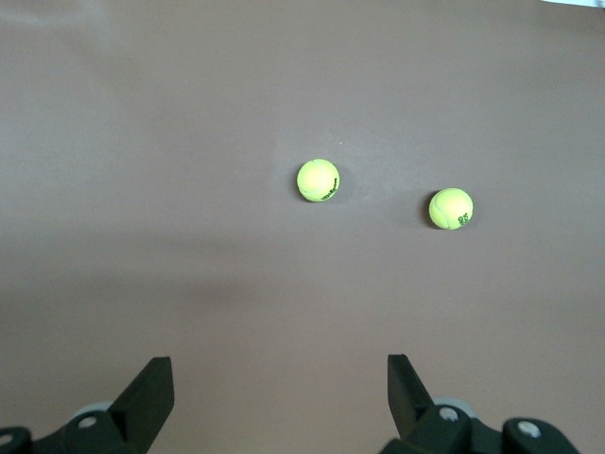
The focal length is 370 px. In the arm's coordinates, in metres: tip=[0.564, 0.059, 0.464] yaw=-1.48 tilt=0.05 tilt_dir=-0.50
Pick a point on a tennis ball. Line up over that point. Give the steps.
Tennis ball: pixel (318, 180)
Going straight down, the gripper lands at: (287, 244)
Error right in the image ≈ 0.049 m
Error up in the image ≈ 0.105 m
Image right, in the arm's axes = (cos(yaw), sin(yaw)) = (cos(-1.48), sin(-1.48)) = (0.091, -0.996)
Image up, in the arm's axes = (-sin(yaw), cos(yaw)) = (0.996, 0.091)
Move = error right * image right + error up * image up = 0.049 * (0.091, -0.996) + 0.105 * (0.996, 0.091) = (0.109, -0.039) m
Target = tip + move = (0.564, 0.059) + (0.109, -0.039) = (0.673, 0.020) m
Length of the move = sqrt(0.109^2 + (-0.039)^2) = 0.116 m
Lined up before moving (within 0.02 m)? 0.116 >= 0.02, so no
